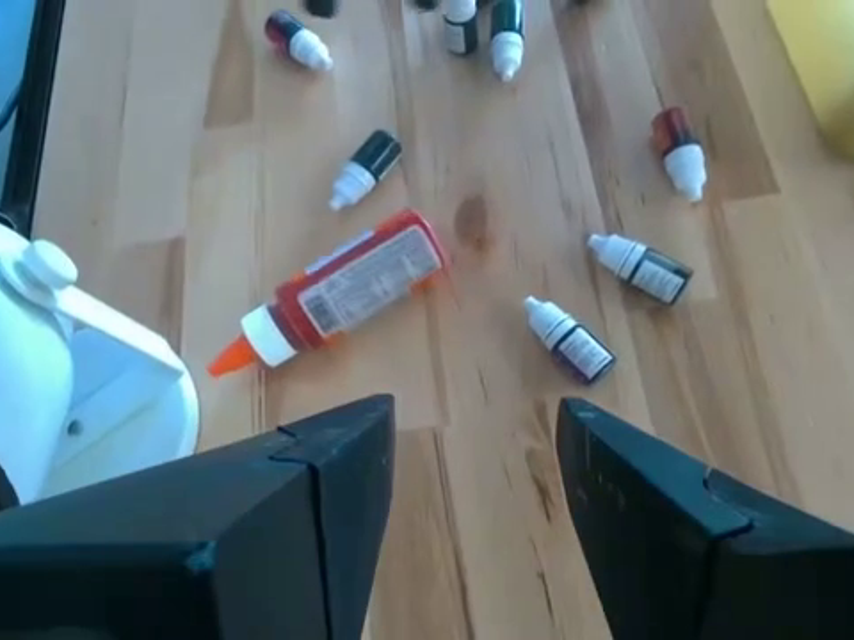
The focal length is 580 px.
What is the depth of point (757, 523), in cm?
6.0
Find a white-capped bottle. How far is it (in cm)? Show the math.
Location: (657, 274)
Opposite edges: (589, 241), (683, 288)
Size in the image = sqrt((683 - 589)**2 + (288 - 241)**2) = 105 px
Physical size ~ 4.7 cm
Depth = focal length * physical size / size in the image = 580 * 4.7 / 105 = 26.0 cm
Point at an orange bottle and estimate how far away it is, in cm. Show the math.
Location: (360, 278)
Opposite edges: (210, 370), (433, 234)
Size in the image = sqrt((433 - 210)**2 + (370 - 234)**2) = 261 px
Physical size ~ 12.7 cm
Depth = focal length * physical size / size in the image = 580 * 12.7 / 261 = 28.2 cm
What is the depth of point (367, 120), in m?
0.326
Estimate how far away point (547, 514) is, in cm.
24.7
